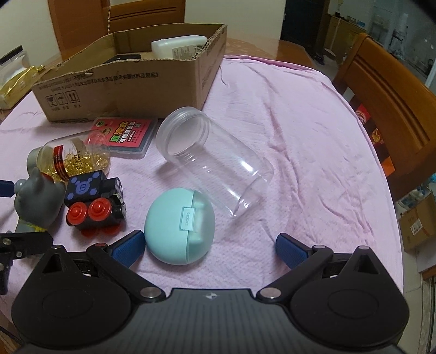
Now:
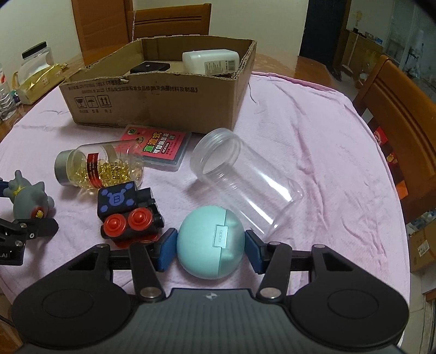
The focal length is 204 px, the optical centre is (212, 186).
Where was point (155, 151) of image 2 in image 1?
[121, 140]
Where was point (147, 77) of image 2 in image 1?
[109, 67]
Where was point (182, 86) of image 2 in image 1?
[143, 73]
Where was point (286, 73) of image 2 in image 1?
[260, 55]
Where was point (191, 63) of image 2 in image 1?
[159, 51]
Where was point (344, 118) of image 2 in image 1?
[321, 95]
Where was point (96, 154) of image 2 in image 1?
[61, 147]
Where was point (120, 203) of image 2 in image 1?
[84, 192]
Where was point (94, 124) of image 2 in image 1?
[66, 120]
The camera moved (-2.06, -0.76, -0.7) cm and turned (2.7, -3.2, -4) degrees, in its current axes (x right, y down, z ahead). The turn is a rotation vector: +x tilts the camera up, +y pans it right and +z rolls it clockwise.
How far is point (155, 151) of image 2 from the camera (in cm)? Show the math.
Same point in image 1: (121, 140)
Lens distortion: too large to triangulate
Depth ≈ 20.8 cm
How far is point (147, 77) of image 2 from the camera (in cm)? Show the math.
Same point in image 1: (109, 67)
Lens distortion: too large to triangulate
Depth ≈ 18.0 cm
